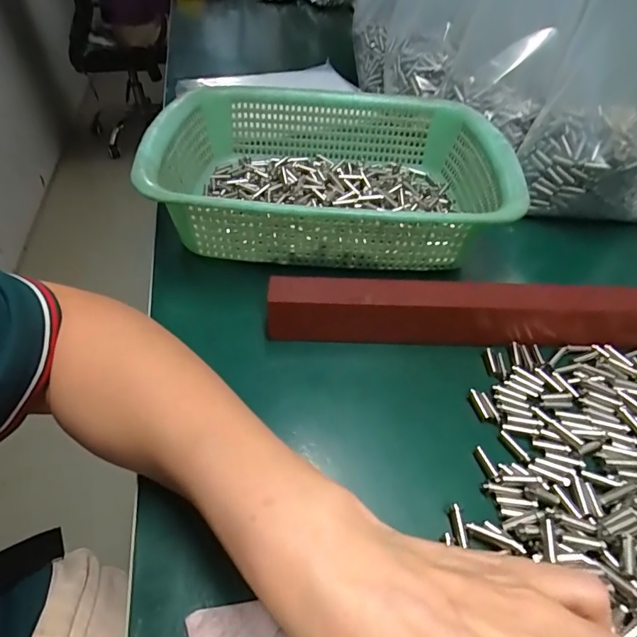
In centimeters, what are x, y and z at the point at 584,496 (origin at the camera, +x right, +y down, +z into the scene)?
(14.1, 9.5, 22.8)

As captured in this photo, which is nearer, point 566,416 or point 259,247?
point 566,416

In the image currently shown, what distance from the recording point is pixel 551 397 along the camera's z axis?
272 mm

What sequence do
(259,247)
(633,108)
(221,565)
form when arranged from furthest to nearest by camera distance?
(633,108)
(259,247)
(221,565)

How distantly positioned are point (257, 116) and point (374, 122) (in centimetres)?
12.1

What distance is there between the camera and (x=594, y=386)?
0.898 ft

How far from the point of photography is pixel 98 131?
79.93 inches

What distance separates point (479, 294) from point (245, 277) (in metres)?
0.185

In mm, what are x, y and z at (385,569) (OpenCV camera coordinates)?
(23, 85, 144)

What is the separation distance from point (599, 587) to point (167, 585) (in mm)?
176

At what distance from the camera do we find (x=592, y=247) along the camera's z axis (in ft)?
1.421

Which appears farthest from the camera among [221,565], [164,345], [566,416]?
[566,416]

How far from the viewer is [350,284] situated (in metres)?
0.288

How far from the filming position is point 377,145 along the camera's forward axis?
1.511ft

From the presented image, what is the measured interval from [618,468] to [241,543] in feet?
0.673

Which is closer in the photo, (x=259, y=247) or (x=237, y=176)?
(x=259, y=247)

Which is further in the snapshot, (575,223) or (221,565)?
(575,223)

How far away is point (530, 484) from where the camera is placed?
222 mm

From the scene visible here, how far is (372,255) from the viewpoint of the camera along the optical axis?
33.7 centimetres

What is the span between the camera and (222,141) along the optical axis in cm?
44.6

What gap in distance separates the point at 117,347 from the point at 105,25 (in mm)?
1748

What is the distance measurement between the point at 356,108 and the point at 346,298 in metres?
0.263

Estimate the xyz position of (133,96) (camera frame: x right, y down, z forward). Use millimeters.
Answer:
(-829, -990, 1911)
